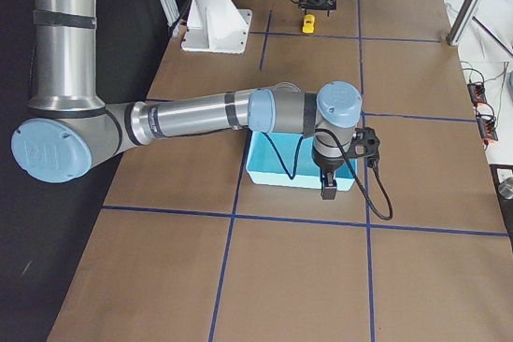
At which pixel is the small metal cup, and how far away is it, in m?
(511, 187), 1.091 m
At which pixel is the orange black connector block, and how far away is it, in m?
(487, 124), 1.289 m
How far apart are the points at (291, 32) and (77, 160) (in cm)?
107.1
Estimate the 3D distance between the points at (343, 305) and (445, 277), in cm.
28.5
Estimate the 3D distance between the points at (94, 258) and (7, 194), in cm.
28.8
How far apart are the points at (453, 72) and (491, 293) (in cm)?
79.0
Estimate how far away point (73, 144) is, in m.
0.561
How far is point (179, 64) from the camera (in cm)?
137.8
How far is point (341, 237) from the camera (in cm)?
98.4
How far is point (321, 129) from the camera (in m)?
0.590
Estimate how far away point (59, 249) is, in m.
1.011
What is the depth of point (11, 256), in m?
0.827
